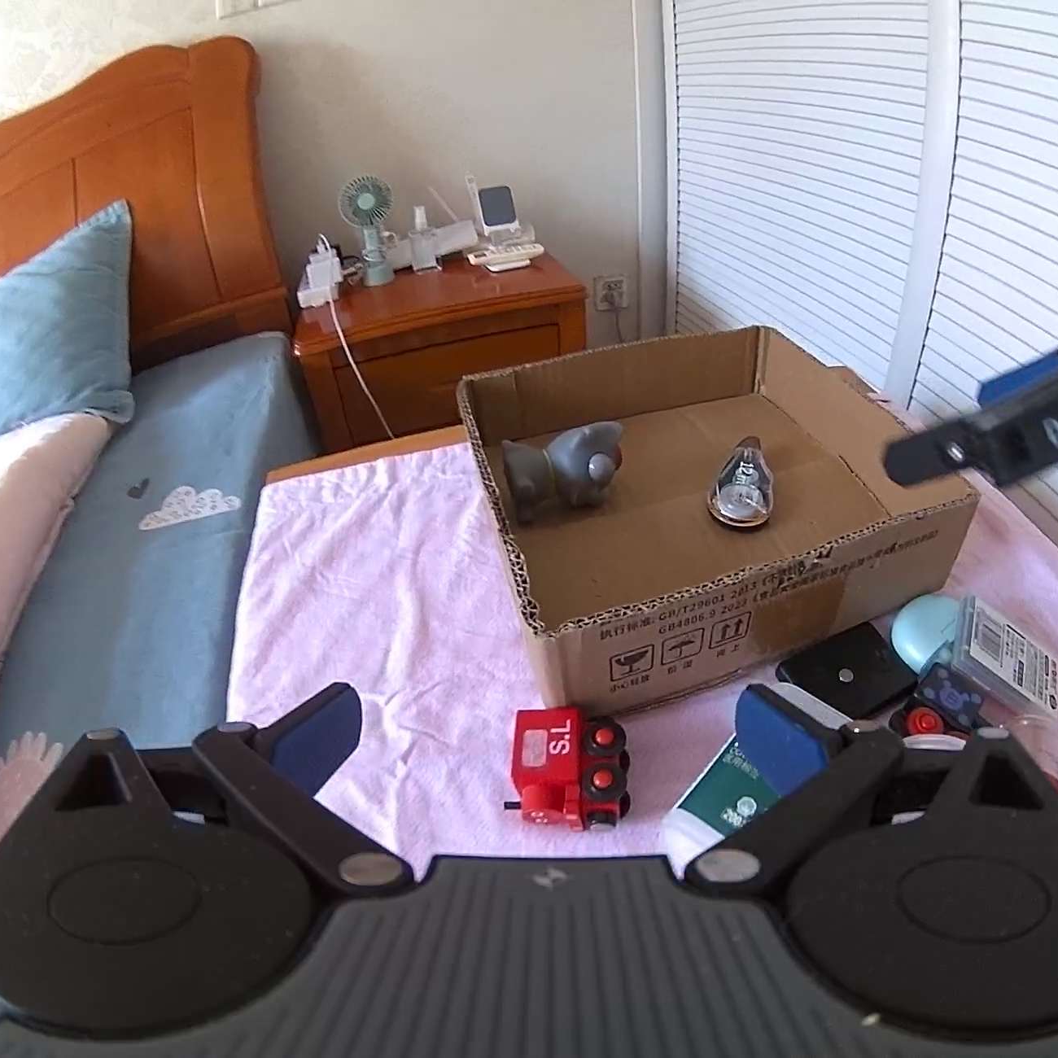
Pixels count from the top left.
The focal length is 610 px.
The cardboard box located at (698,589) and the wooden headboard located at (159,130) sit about 115.7 cm from each other.
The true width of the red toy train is 4.9 cm.
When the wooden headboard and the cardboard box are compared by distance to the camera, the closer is the cardboard box.
